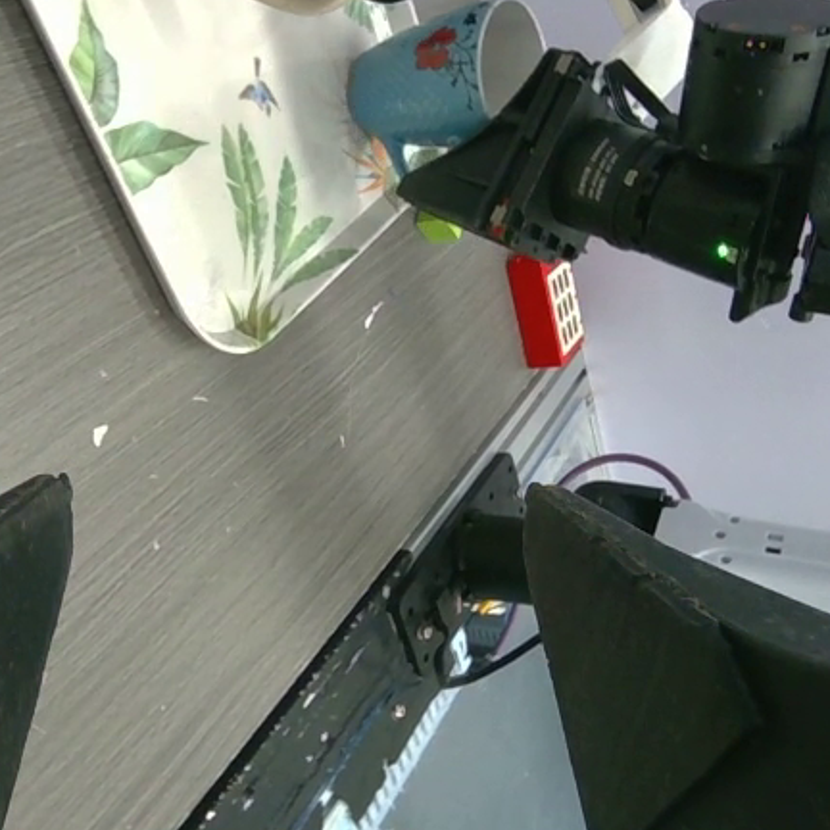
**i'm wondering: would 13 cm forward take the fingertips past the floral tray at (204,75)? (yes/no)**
No

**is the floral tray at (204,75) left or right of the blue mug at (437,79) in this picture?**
Left

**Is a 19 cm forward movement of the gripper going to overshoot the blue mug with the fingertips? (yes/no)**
No

